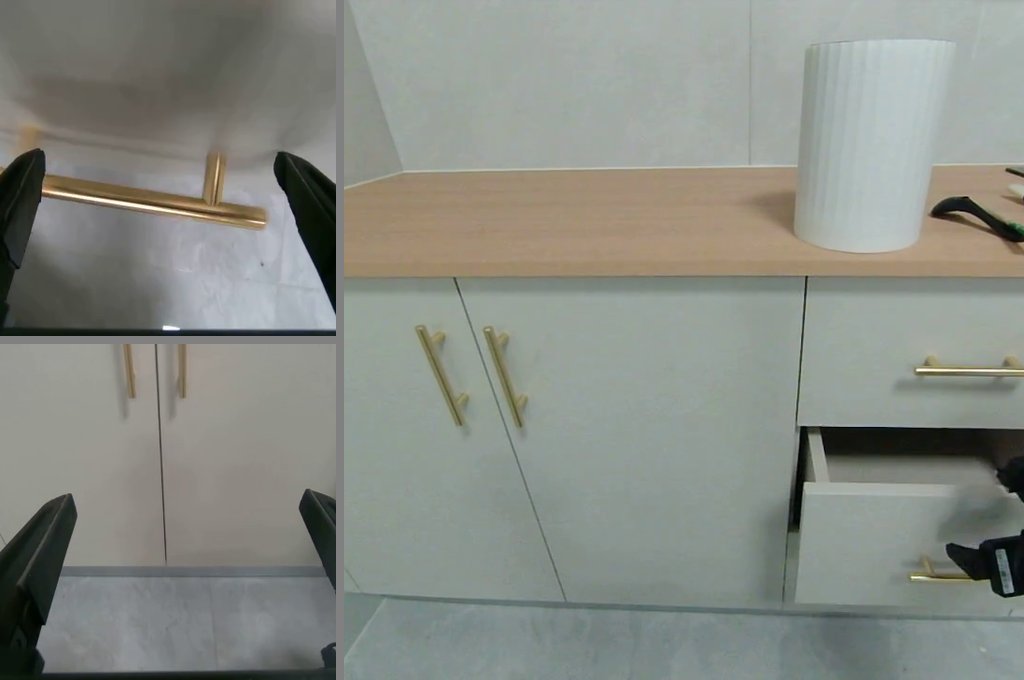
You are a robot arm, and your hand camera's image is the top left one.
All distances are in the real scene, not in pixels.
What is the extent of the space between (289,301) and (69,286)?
1.308 feet

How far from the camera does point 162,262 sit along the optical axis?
554 millimetres

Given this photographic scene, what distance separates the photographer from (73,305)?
522 mm

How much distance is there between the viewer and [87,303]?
0.53 metres

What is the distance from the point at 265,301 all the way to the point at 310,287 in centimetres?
8.7

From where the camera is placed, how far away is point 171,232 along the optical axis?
1.853 feet

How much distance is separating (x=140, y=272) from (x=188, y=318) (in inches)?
4.56

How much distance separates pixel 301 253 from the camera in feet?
1.93

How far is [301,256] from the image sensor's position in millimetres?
590

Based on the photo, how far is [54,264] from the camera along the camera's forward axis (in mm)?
530

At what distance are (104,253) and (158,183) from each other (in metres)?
0.16

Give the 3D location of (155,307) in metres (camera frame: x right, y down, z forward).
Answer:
(-0.023, 0.247, 0.539)

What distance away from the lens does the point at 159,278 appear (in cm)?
54.9

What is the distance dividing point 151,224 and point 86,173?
0.495 feet

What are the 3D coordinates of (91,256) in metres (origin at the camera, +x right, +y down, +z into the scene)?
(-0.139, 0.159, 0.540)

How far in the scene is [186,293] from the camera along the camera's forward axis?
552 mm

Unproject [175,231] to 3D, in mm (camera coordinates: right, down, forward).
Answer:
(13, 116, 567)
